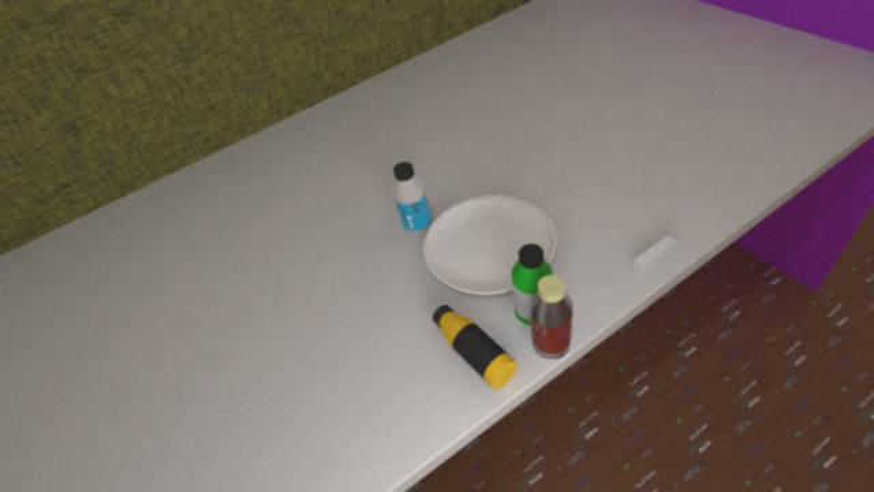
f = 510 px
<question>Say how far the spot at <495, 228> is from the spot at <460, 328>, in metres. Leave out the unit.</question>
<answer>0.222</answer>
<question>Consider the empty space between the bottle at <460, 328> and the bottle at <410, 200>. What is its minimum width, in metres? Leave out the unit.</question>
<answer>0.169</answer>
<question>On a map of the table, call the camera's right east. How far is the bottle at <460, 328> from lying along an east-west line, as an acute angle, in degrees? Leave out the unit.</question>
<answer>52</answer>
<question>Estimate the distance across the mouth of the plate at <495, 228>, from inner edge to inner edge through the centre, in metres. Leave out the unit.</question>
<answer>0.197</answer>
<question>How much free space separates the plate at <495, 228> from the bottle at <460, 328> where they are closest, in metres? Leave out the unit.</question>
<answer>0.036</answer>
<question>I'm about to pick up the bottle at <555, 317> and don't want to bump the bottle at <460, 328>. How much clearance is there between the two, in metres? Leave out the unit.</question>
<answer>0.036</answer>
